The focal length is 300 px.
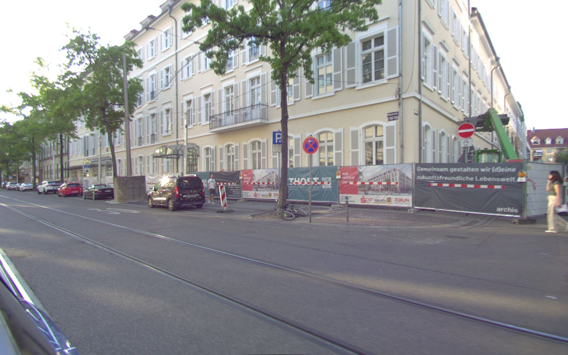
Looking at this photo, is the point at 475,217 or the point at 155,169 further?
the point at 155,169

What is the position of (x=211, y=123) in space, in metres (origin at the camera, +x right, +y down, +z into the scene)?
(-5.12, -3.85, 22.19)

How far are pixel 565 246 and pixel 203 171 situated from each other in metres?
20.8

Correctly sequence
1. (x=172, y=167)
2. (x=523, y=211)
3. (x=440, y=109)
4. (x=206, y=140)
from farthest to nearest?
(x=172, y=167)
(x=206, y=140)
(x=440, y=109)
(x=523, y=211)

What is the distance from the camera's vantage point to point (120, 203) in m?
21.1

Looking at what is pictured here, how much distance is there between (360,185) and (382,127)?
283cm

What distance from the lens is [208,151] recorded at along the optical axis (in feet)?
75.1

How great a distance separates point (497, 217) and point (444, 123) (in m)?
6.96

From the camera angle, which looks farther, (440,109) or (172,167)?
(172,167)

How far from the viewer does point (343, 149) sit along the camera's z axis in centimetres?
1481

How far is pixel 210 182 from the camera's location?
59.6 ft

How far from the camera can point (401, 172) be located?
486 inches

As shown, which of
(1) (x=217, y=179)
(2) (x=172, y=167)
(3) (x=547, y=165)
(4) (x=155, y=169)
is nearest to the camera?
(3) (x=547, y=165)

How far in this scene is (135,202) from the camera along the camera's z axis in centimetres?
2154

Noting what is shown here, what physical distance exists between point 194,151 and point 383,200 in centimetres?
1638

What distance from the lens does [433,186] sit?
11451 mm

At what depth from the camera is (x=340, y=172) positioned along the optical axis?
14266 mm

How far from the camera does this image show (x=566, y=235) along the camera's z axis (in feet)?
24.4

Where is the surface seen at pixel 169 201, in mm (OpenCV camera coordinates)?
(-5750, 1276, 15349)

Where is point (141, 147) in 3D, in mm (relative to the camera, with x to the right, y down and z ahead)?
(-14278, -2889, 30505)

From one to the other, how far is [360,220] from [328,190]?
4.76 m

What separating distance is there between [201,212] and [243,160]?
20.7 feet

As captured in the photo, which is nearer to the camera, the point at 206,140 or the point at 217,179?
the point at 217,179
